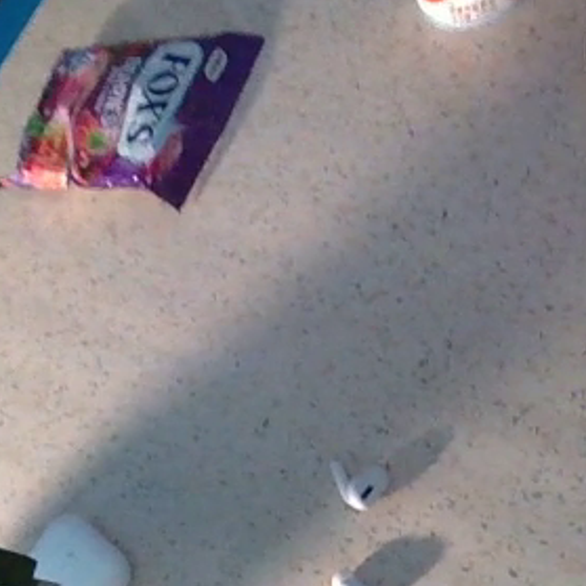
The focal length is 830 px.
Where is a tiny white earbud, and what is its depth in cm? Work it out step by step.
Location: (364, 488)
Edge pixels: (337, 484), (387, 489)
Size in the image = √((387 − 337)² + (489 − 484)²) = 50 px
Physical size ≈ 2.3 cm
Depth = focal length × physical size ÷ size in the image = 830 × 2.3 ÷ 50 = 38.2 cm
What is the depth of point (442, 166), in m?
0.437
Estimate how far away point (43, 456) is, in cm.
48.7
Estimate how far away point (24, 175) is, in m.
0.554
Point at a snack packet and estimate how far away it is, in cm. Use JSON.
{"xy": [131, 116], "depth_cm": 51.6}
